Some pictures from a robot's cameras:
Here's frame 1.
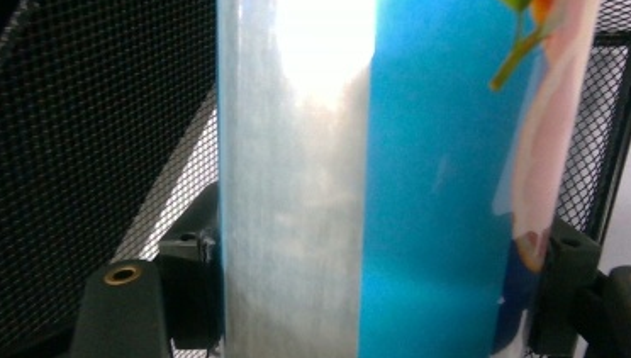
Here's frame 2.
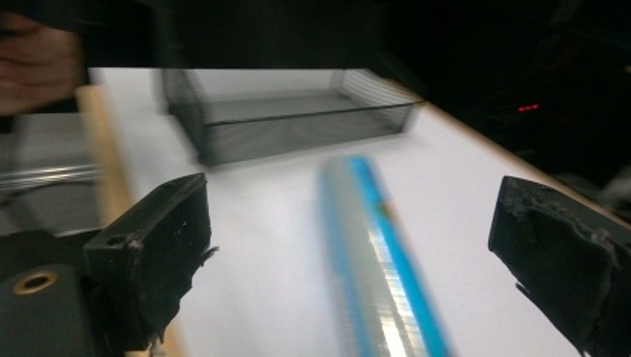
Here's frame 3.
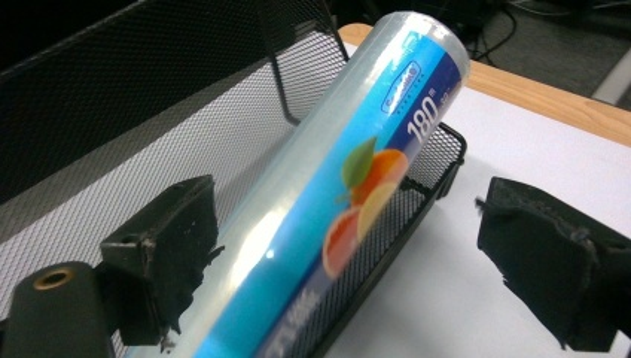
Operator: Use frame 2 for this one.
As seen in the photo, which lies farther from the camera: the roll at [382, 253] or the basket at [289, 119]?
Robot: the basket
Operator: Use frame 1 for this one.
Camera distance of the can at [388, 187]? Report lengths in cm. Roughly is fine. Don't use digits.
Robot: five centimetres
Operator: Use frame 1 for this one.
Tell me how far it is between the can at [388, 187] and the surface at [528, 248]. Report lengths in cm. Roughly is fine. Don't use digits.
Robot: three centimetres
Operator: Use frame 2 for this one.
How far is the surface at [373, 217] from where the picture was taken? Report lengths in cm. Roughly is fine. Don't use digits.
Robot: twenty-five centimetres
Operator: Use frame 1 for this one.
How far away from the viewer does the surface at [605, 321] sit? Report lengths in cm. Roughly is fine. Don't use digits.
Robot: six centimetres
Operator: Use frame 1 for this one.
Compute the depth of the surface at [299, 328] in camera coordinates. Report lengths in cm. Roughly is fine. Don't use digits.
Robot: six centimetres
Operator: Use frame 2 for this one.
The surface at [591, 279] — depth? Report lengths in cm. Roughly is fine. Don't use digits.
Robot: six centimetres
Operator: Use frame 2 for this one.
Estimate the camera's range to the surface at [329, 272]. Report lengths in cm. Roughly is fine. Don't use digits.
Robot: twenty-seven centimetres
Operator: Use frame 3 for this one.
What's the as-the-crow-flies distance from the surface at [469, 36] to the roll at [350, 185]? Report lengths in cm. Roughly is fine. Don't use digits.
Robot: one hundred fifty-eight centimetres
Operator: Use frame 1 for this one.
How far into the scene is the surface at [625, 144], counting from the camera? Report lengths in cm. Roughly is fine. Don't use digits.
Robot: eleven centimetres
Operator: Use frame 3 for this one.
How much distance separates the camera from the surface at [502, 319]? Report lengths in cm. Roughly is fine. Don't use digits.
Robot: twenty-one centimetres
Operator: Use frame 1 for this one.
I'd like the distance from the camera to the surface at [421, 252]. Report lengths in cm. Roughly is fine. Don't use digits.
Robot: five centimetres
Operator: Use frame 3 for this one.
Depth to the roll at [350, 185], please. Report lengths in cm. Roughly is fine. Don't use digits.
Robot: fifteen centimetres
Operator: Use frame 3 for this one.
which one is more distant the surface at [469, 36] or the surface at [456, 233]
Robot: the surface at [469, 36]
